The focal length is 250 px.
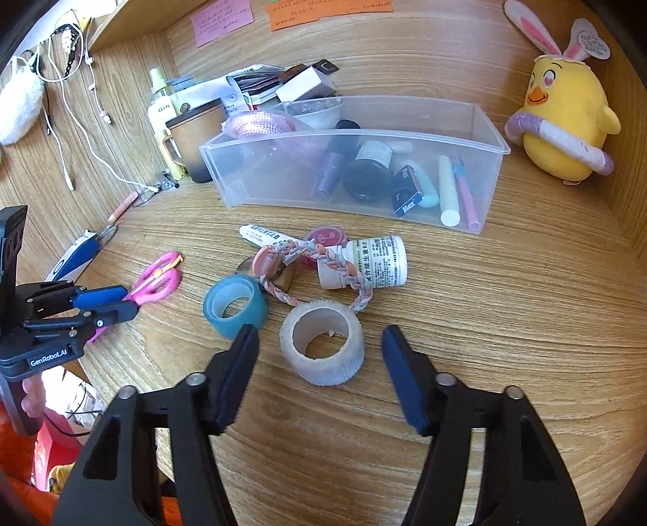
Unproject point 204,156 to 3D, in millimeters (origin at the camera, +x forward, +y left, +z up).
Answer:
(209, 112, 110)

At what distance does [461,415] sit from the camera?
5.4cm

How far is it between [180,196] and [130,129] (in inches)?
9.08

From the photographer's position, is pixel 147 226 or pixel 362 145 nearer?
pixel 362 145

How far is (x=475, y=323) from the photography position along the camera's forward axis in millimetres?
118

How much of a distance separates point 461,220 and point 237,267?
0.175 m

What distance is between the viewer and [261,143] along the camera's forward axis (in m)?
0.179

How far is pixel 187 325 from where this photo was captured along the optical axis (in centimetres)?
15.6

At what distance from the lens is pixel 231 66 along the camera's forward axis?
0.351 metres

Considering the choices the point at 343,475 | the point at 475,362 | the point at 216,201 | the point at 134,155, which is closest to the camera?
the point at 343,475

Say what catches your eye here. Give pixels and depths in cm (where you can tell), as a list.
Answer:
- translucent tape roll [322,346]: 13.0 cm
- blue tape roll [235,306]

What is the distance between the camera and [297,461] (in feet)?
0.293

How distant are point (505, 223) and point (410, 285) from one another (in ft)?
0.372

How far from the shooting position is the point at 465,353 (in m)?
0.109

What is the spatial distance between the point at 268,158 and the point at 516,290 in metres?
0.210

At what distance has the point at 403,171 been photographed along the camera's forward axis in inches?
6.07

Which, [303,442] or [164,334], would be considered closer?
[303,442]

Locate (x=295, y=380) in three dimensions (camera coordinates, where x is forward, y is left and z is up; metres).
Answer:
(0.119, 0.012, -0.058)
